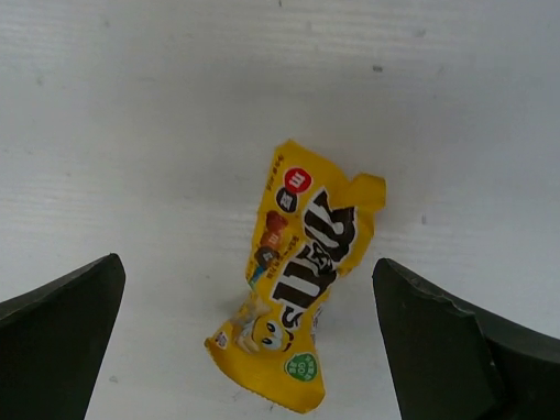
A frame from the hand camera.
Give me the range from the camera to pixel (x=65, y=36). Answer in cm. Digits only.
20.4
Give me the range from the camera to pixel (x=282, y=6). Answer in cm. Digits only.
18.8
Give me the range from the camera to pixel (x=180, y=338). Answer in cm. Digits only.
24.7
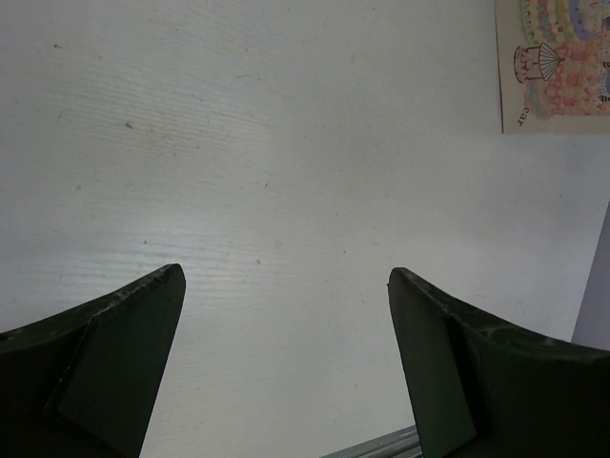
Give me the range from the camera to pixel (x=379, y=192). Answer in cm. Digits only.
32.5
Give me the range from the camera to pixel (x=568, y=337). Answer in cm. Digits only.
65.6
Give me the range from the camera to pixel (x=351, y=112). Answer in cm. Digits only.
29.0
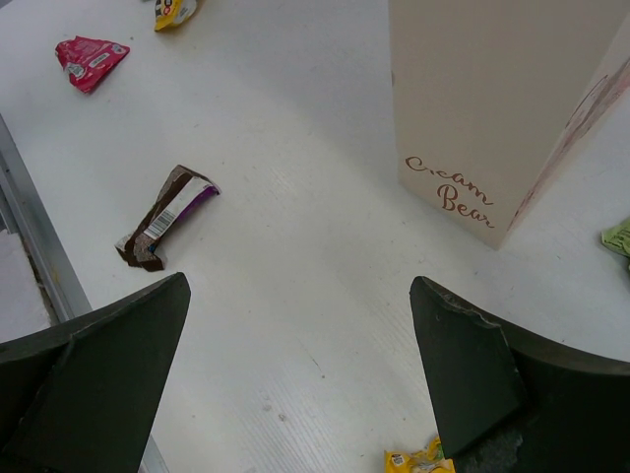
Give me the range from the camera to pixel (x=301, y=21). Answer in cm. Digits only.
47.5
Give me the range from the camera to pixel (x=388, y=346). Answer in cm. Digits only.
32.5
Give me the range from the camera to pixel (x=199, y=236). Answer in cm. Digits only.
39.9
